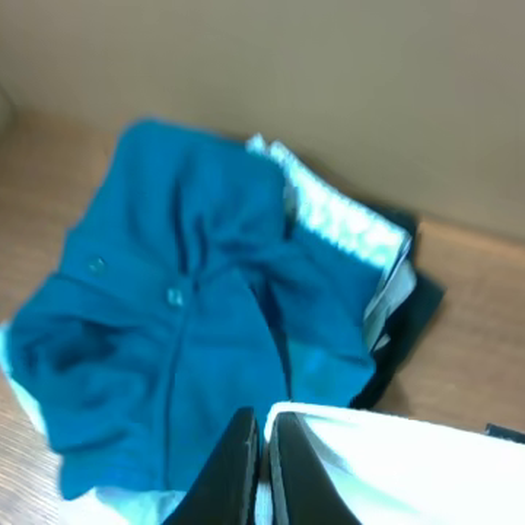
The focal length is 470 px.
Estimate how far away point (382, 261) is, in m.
0.326
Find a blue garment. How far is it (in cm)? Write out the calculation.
Pixel: (191, 283)
Edge pixels: (111, 484), (283, 193)
Span in the image = sqrt((283 - 111)^2 + (484 - 193)^2) = 338 px
Physical span: about 22.0 cm
Depth = focal length * physical span / span in the image = 470 * 22.0 / 338 = 30.6 cm
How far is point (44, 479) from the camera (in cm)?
36.6
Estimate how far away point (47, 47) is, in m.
0.456
